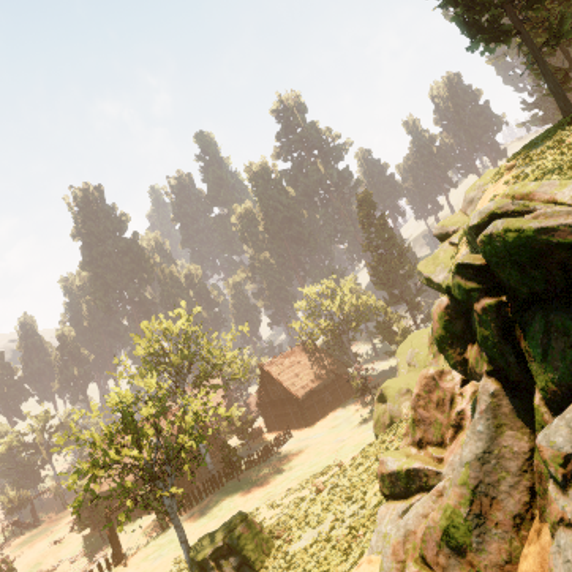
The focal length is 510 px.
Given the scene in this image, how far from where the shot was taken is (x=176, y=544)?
37.8 metres

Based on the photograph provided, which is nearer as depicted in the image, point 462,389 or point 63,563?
point 462,389

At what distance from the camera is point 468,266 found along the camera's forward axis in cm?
785

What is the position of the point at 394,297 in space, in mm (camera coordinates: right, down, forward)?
(15034, 1189, 69659)

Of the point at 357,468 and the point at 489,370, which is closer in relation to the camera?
the point at 489,370

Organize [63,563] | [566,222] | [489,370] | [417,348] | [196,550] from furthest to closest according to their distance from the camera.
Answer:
[63,563]
[417,348]
[196,550]
[489,370]
[566,222]

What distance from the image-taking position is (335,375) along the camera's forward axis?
2416 inches

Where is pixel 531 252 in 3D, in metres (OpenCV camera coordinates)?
(2.98, -0.44, 5.99)

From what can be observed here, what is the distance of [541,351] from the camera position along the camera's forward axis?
21.9 feet

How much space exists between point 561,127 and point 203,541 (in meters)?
22.6

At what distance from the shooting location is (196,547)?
23.8 metres

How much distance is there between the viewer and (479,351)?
343 inches

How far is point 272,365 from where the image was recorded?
202 feet

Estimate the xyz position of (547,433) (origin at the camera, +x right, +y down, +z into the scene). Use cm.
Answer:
(298, 163, 588)

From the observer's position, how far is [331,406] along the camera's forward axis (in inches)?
2378

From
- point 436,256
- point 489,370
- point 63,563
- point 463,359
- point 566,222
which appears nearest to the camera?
point 566,222

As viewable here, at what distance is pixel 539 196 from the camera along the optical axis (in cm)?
874

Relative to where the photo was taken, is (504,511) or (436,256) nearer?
(504,511)

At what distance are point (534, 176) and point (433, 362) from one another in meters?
7.53

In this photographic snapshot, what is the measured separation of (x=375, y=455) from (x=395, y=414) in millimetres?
6471

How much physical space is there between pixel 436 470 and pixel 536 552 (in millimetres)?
5575

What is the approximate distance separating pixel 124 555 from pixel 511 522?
3924 cm

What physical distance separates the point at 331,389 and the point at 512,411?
2129 inches
